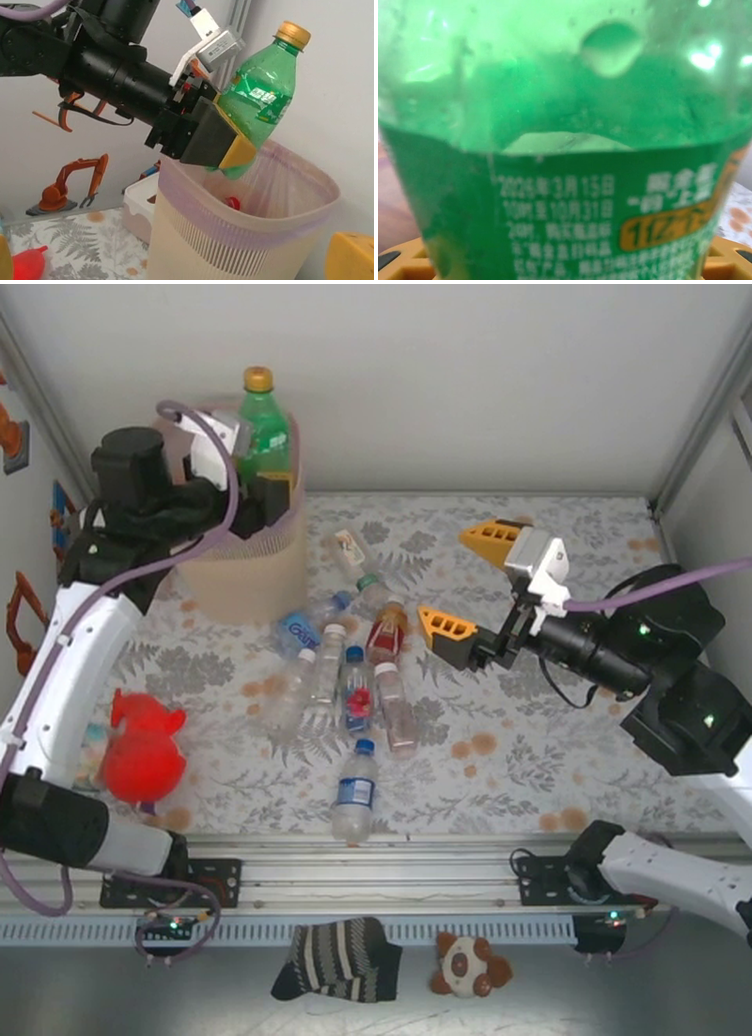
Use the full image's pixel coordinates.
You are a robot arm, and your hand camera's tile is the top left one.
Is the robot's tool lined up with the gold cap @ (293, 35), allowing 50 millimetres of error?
no
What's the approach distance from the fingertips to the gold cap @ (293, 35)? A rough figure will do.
~27 centimetres
